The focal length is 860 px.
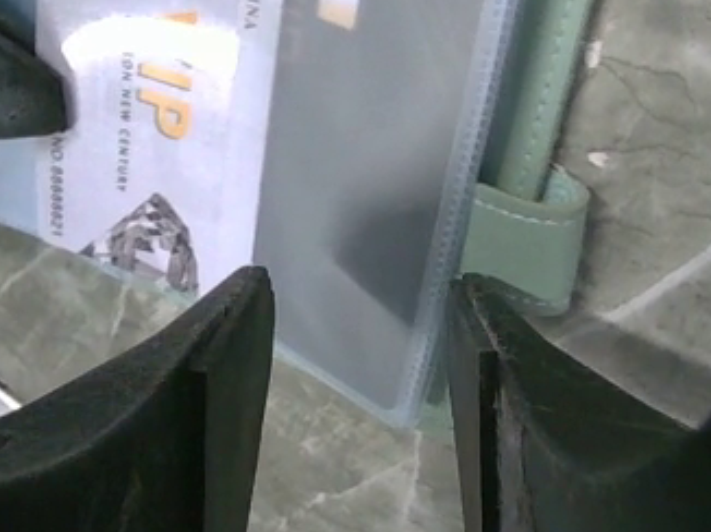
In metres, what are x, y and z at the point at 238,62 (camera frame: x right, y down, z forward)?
(-0.022, -0.038, 0.158)

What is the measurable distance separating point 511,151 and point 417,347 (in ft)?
0.133

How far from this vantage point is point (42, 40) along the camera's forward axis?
0.178m

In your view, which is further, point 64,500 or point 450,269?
point 450,269

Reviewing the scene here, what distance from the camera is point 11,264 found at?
0.236 metres

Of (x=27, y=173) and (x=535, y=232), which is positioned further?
(x=27, y=173)

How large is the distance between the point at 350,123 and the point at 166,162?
0.046m

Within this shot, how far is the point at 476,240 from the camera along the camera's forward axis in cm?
14.6

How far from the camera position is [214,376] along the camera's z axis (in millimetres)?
107

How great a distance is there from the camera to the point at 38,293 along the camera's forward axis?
0.771 ft

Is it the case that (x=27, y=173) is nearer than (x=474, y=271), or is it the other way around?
(x=474, y=271)

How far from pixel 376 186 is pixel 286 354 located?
47 mm

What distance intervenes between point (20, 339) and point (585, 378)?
0.194m

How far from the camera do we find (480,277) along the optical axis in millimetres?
145

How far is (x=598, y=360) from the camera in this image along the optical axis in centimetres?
15.7

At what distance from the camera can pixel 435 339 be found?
0.518ft

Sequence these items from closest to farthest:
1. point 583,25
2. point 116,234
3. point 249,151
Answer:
1. point 583,25
2. point 249,151
3. point 116,234

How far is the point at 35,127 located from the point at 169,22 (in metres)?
0.040

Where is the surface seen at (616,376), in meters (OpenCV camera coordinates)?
(0.047, 0.020, 0.156)

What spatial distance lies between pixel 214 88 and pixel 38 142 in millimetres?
53

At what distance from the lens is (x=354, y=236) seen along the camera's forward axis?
0.157 meters

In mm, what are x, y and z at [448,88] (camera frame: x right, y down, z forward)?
(15, -29, 136)

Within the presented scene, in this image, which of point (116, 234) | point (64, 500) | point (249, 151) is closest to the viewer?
point (64, 500)
